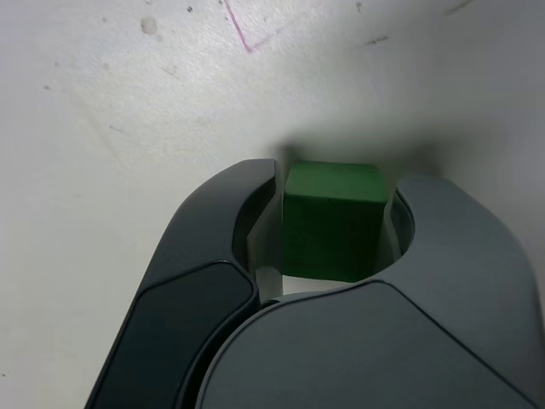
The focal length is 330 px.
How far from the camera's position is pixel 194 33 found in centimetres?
14.1

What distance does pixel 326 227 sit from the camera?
12.0 cm

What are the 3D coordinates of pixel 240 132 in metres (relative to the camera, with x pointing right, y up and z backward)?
(-0.014, 0.034, -0.157)

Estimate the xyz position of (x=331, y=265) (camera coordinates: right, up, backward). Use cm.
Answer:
(2.3, -2.3, -12.5)

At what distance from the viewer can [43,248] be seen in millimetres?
207

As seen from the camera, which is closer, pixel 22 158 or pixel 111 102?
pixel 111 102

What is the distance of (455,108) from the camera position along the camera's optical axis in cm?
14.0

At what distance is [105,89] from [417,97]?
0.142 metres

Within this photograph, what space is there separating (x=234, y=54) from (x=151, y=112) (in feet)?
0.162

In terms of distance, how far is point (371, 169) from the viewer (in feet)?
0.490

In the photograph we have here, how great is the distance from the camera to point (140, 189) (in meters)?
0.179

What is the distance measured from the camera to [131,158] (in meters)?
0.171

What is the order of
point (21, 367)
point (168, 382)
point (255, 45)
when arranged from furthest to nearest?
point (21, 367) > point (255, 45) > point (168, 382)

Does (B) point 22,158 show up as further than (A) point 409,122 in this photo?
Yes

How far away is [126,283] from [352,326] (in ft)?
0.611

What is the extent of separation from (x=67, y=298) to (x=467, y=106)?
25.9 centimetres

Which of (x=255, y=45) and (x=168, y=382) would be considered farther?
(x=255, y=45)

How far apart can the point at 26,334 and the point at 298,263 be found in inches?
9.38

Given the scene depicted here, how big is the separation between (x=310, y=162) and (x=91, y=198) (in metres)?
0.124

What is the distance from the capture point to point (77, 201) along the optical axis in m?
0.188

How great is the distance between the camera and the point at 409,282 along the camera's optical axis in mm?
67

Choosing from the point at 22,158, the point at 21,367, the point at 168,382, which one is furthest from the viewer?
the point at 21,367

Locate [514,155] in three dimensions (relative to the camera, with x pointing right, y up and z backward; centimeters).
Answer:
(10.8, 2.2, -14.5)
